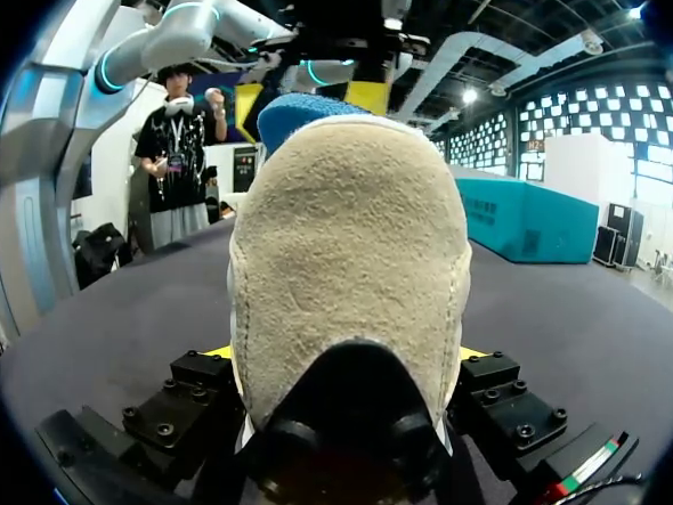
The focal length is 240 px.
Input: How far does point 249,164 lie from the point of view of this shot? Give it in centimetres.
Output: The camera is 408.2 cm from point 249,164.
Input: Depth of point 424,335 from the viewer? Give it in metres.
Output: 0.056 m, roughly.
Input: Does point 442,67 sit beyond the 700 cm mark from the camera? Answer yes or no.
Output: No
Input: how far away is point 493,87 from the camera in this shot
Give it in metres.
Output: Roughly 3.709 m.
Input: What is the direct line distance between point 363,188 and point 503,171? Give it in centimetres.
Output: approx 694.7 cm
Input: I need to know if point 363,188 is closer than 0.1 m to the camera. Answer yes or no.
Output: Yes
